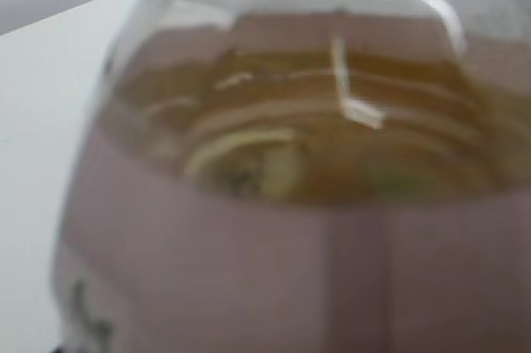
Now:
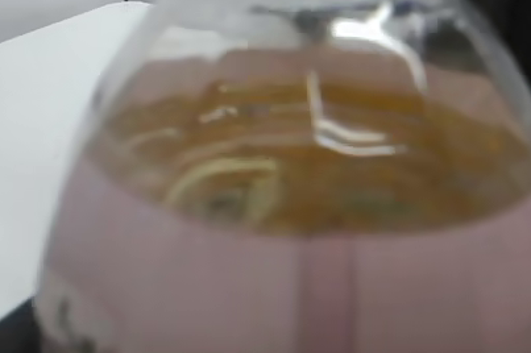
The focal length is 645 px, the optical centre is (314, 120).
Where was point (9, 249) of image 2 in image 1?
[27, 233]
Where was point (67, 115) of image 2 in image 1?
[83, 100]
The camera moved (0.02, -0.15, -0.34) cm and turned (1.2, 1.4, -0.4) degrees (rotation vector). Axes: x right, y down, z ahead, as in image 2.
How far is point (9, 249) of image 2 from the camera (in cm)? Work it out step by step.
Same point in image 1: (27, 233)
Lens distortion: small
With the camera's turn undone = (27, 233) rotated by (-1.2, -1.4, 0.4) degrees = (6, 246)
Parallax in x = 6 − 9 = -3 px, too small to triangulate
Depth by eye ≈ 27.0 cm
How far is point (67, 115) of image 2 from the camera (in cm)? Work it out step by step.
Same point in image 1: (83, 100)
Lens distortion: small
With the camera's turn undone = (83, 100) rotated by (-1.2, -1.4, 0.4) degrees = (65, 112)
Parallax in y = 112 − 115 = -3 px, too small to triangulate
Depth by eye ≈ 37.7 cm
